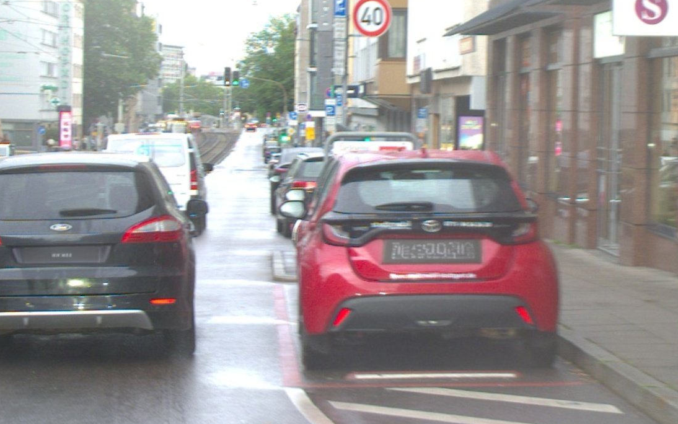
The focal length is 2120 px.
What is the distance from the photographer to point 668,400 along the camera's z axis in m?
12.0

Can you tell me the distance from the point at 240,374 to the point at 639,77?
14.0 meters

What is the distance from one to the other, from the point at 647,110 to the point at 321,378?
481 inches

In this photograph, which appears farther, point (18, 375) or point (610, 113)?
point (610, 113)

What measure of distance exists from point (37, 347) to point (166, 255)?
1257mm

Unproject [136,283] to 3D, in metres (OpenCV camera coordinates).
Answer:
(-1.34, 0.47, 14.00)

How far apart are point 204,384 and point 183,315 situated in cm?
55

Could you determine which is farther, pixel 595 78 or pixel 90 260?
pixel 595 78

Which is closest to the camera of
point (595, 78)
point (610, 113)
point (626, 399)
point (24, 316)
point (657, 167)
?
point (626, 399)

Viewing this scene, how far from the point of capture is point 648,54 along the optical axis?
25.5 m

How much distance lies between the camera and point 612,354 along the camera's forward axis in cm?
1392

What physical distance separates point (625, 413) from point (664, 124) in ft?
42.7

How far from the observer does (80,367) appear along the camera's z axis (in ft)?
49.9

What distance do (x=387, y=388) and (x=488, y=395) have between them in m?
0.66

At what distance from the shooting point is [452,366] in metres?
14.0

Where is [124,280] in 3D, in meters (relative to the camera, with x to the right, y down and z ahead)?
(-1.42, 0.45, 14.01)

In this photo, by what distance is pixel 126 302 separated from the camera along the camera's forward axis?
45.9ft

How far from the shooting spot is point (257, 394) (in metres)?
13.3

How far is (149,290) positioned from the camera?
1399 cm

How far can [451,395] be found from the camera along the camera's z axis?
1383 cm

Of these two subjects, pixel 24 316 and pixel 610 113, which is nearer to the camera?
pixel 24 316

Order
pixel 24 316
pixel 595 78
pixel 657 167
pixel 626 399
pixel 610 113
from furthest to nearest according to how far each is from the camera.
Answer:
pixel 595 78
pixel 610 113
pixel 657 167
pixel 24 316
pixel 626 399

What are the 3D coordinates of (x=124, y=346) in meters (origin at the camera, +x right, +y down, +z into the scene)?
(-1.50, 0.94, 14.85)
